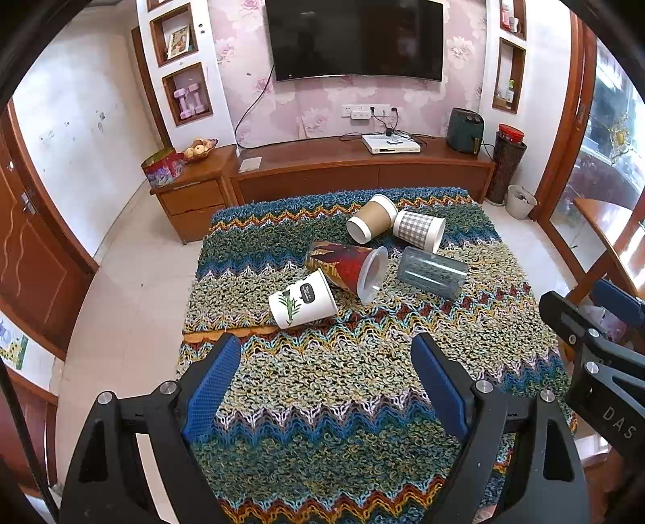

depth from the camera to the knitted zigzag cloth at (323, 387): 0.309 m.
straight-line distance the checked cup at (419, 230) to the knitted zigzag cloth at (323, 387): 0.300 m.
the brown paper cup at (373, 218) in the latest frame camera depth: 0.431 m.
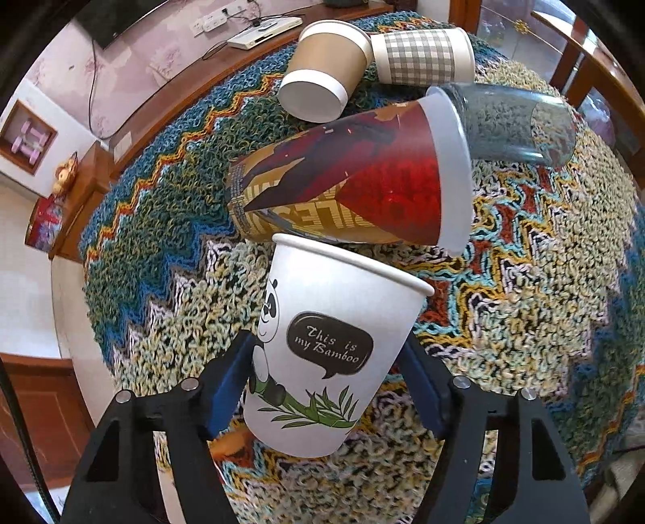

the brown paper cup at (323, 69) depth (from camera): 0.134 m.
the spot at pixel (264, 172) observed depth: 0.110 m.
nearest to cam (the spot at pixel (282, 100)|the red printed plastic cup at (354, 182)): The red printed plastic cup at (354, 182).
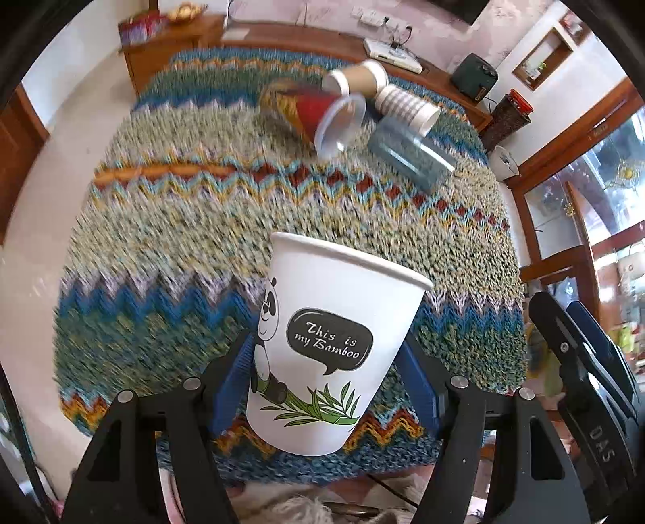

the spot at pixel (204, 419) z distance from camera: 0.060 m.
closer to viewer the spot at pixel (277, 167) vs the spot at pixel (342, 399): The spot at pixel (342, 399).
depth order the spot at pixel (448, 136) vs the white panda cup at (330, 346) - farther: The spot at pixel (448, 136).
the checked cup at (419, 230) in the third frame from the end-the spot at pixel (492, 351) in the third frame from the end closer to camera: The spot at pixel (492, 351) in the third frame from the end.
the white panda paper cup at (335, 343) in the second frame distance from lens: 0.082 m.
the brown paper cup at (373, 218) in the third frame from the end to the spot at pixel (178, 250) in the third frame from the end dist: 1.487 m.
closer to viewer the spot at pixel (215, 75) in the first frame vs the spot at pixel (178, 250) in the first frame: The spot at pixel (215, 75) in the first frame.
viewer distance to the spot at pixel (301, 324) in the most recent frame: 0.081 m.
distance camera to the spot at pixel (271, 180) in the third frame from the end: 1.336 m.
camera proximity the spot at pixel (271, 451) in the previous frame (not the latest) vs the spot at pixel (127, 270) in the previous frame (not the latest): The spot at pixel (271, 451) in the previous frame (not the latest).
